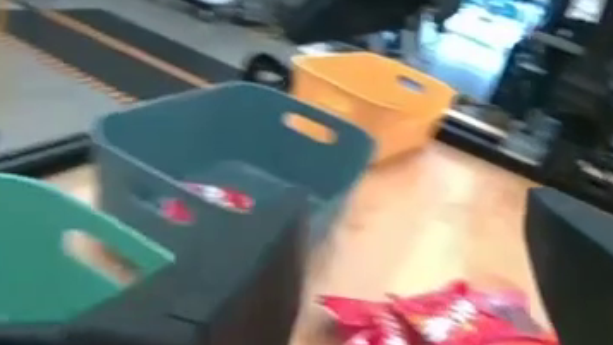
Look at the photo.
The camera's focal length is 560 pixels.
| the smooth teal plastic bin at x=230, y=136 depth (millimetres) | 500 |
| lateral correction for the smooth teal plastic bin at x=230, y=136 (millimetres; count right as positive) | -137 |
